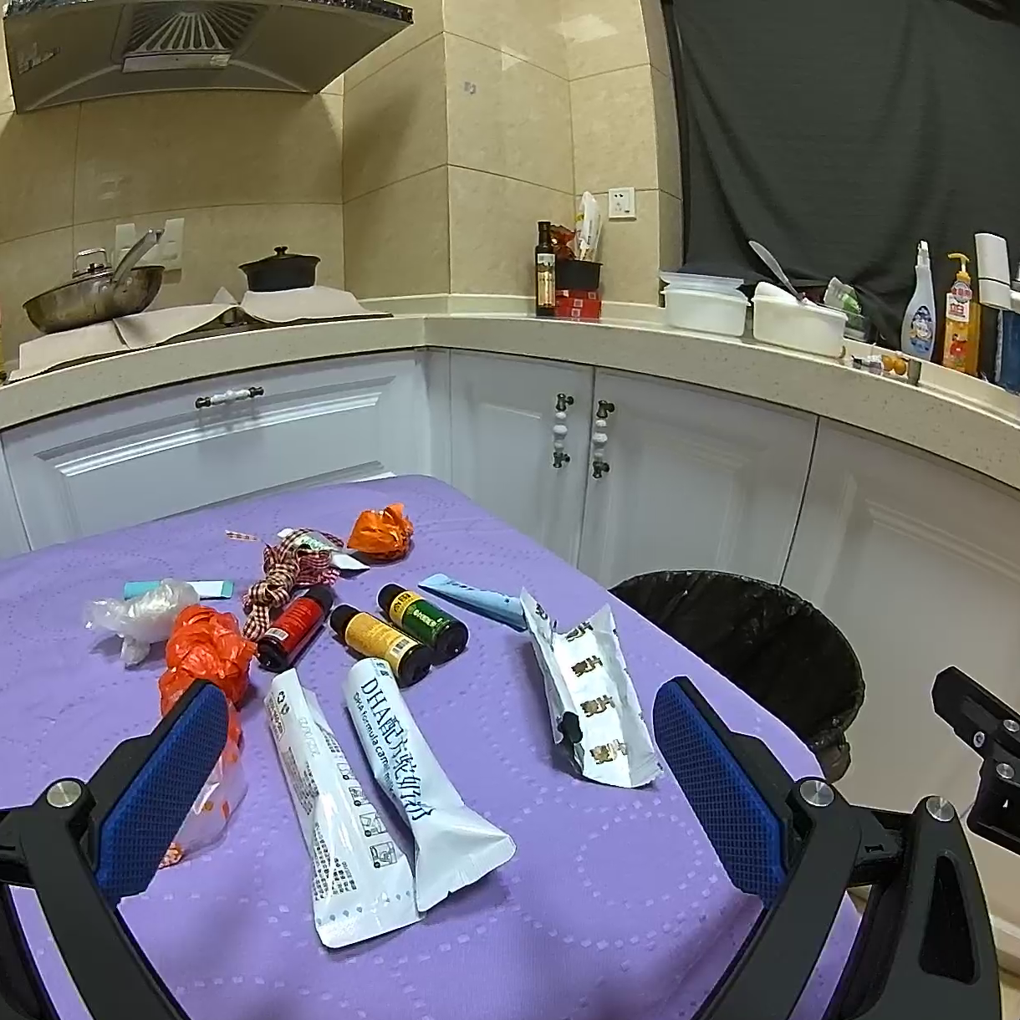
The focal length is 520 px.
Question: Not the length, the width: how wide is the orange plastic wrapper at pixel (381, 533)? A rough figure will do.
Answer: about 5 cm

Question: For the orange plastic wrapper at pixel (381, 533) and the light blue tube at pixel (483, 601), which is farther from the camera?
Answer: the orange plastic wrapper

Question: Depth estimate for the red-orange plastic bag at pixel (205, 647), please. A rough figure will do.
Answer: about 25 cm

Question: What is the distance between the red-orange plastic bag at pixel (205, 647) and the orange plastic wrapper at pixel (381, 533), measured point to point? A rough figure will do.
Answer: about 17 cm

